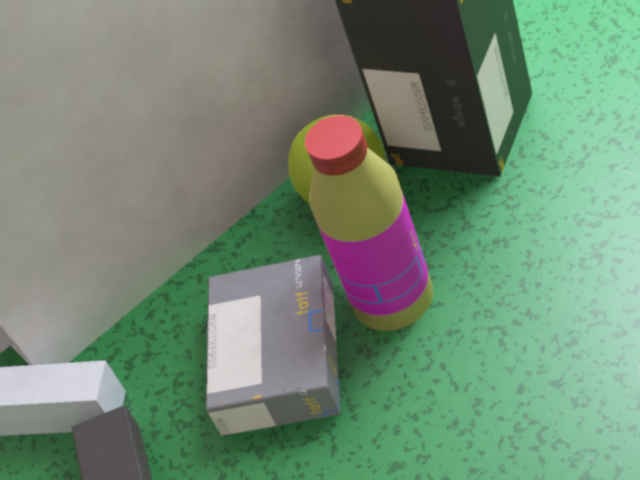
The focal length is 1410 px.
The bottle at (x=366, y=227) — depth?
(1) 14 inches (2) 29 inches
2
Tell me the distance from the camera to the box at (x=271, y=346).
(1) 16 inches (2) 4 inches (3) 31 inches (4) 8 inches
3
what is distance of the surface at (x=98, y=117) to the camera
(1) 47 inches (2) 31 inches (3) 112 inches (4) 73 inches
2
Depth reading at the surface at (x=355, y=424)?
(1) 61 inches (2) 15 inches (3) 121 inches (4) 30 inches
4
